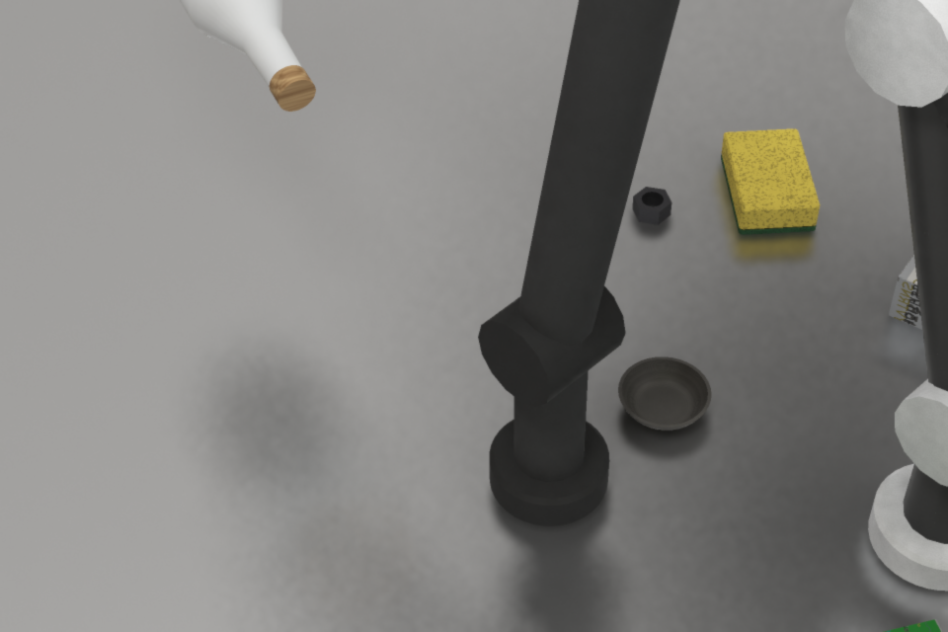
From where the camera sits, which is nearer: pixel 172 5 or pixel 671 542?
pixel 671 542

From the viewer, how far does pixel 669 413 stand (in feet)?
4.36

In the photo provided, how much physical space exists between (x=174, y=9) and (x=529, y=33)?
39.4 cm

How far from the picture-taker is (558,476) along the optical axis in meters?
1.24

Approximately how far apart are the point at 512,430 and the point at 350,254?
11.19 inches

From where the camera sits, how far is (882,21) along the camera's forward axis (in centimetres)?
94.5

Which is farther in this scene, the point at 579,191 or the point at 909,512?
the point at 909,512

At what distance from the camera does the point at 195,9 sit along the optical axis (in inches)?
47.37

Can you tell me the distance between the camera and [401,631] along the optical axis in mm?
1195

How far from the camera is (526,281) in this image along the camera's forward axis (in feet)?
3.60

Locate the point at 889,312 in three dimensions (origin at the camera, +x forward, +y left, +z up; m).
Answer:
(1.402, -0.369, 0.003)

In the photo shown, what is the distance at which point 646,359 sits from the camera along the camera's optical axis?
1.35m

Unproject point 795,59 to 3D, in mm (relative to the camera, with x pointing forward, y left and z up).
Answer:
(1656, -337, 269)

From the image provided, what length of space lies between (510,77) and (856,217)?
1.284ft

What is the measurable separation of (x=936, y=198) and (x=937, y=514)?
284mm

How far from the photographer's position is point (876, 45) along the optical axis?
3.146ft

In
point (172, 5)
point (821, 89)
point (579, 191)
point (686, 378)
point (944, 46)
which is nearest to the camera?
point (944, 46)

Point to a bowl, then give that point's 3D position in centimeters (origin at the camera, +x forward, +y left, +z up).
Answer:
[665, 393], at (134.4, -16.3, -6.6)
